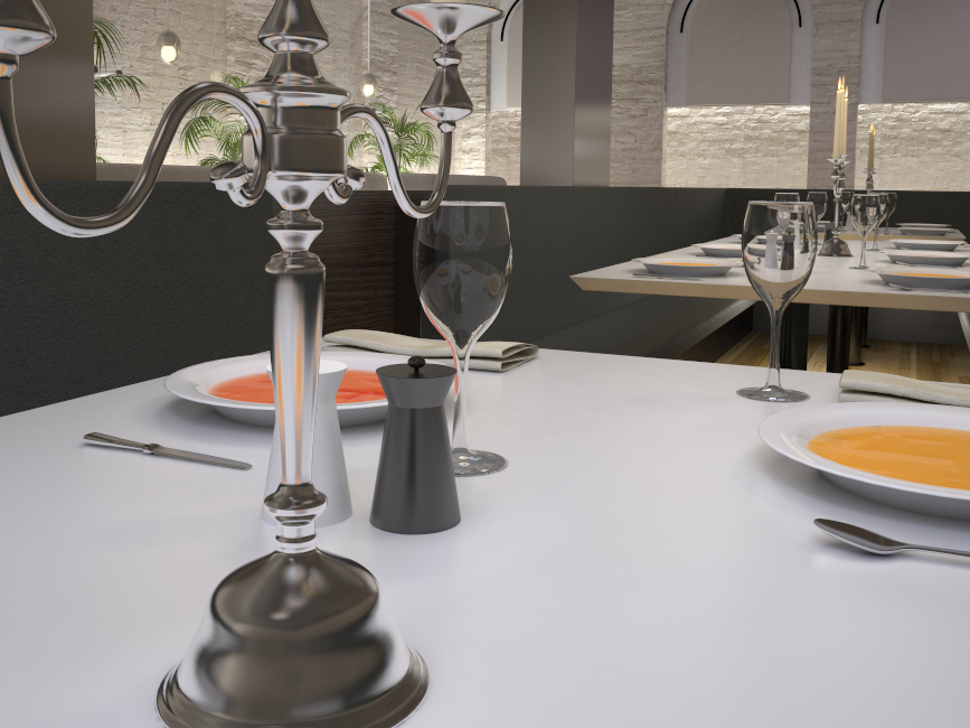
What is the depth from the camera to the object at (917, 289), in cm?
241.4
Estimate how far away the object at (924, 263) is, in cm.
316.8
